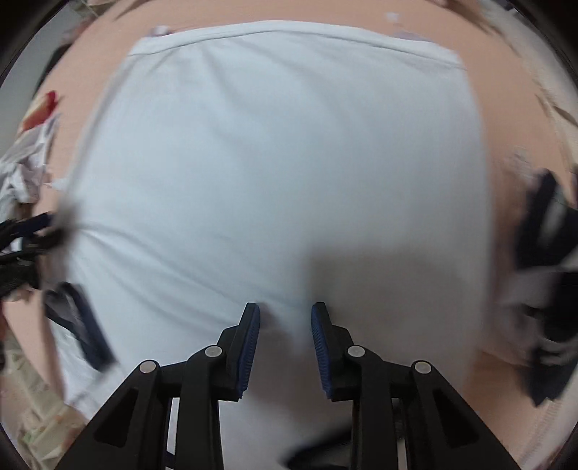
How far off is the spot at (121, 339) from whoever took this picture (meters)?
Somewhere near 0.142 m.
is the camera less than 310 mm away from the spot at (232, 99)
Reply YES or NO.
YES
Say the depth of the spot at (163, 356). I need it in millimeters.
The depth is 138 mm.
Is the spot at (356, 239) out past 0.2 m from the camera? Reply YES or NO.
NO
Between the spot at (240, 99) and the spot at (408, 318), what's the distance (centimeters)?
Somewhere around 19.6 cm.
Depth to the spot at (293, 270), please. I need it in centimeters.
About 13.1 cm.
